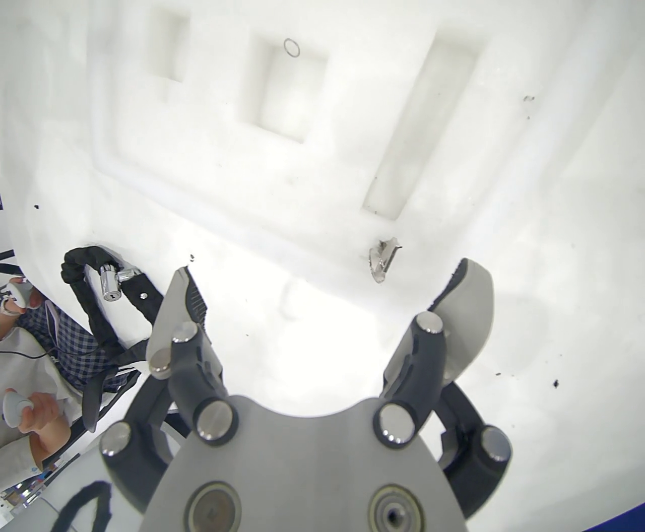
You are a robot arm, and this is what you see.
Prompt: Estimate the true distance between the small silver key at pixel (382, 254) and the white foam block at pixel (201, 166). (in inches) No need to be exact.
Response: 6 inches

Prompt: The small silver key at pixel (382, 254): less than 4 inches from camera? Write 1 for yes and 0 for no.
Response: 0

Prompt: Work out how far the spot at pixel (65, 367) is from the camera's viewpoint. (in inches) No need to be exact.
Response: 24 inches

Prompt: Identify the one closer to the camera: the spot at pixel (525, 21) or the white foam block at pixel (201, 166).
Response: the spot at pixel (525, 21)

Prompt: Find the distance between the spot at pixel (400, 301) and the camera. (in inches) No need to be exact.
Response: 8 inches

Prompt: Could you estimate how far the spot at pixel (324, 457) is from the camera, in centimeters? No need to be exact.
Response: 5 centimeters

